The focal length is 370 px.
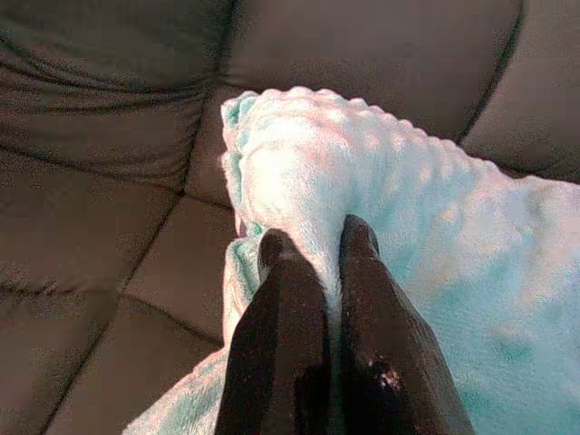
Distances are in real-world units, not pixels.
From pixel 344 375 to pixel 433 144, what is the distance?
0.395ft

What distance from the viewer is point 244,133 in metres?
0.146

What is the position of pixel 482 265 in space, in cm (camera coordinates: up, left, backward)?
(-1.6, -6.2, -12.1)

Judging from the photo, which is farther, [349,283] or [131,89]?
[131,89]

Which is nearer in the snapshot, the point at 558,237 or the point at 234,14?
the point at 558,237

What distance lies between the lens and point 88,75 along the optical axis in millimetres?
633

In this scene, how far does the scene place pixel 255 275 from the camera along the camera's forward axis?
0.342 ft

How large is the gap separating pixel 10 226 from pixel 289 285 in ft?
2.013

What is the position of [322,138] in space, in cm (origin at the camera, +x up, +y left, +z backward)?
(2.4, -0.8, -11.0)

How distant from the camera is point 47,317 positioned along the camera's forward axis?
17.67 inches

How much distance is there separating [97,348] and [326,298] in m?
0.467

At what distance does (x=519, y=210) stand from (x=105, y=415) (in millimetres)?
434

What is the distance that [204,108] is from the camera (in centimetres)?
73.6

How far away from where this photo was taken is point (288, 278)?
69mm

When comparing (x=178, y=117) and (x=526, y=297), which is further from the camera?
(x=178, y=117)

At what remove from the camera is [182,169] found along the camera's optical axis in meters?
0.754

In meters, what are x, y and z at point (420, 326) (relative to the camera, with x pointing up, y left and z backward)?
(-0.020, -0.023, -0.065)

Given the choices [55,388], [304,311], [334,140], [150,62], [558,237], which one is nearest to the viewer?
[304,311]

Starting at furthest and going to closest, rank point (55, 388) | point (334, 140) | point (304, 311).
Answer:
point (55, 388)
point (334, 140)
point (304, 311)

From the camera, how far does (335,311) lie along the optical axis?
2.77 inches

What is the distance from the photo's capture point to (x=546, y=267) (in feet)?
0.413

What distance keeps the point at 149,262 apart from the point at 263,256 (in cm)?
55.2

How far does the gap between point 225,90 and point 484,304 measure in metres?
0.704
